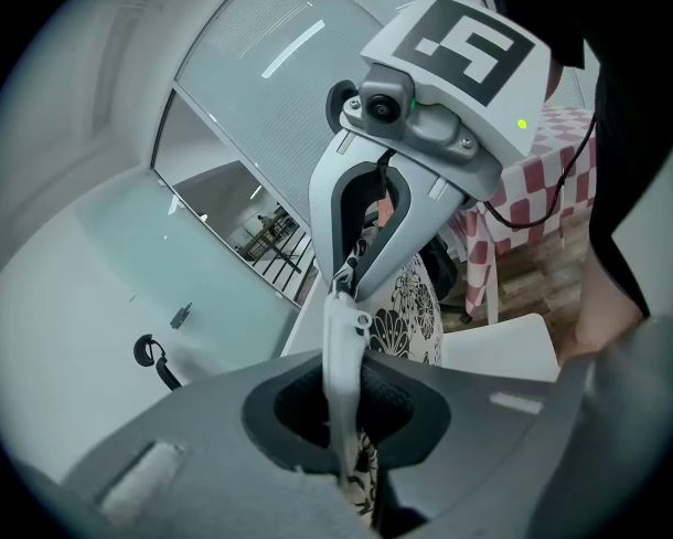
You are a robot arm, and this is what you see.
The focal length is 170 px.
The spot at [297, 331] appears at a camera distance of 0.23 meters.
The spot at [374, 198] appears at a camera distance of 0.12 meters.
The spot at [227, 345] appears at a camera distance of 1.21 meters.
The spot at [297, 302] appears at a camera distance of 2.16 meters.
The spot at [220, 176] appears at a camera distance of 2.04 meters.
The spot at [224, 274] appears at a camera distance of 1.42 meters.
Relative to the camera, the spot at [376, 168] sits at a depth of 0.09 meters.
